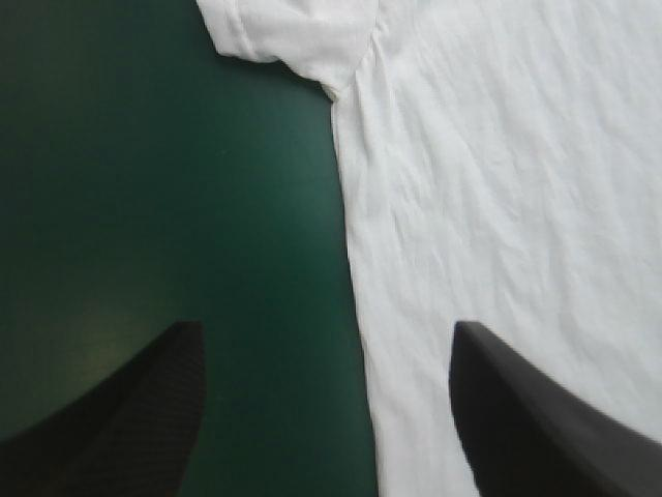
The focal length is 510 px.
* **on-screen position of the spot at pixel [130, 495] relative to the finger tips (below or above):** Below.
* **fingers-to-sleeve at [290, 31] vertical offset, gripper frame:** Up by 7.0 centimetres.
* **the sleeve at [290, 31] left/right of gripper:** Left.
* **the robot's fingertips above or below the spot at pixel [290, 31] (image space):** Below.
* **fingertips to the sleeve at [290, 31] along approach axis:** 18.2 centimetres.
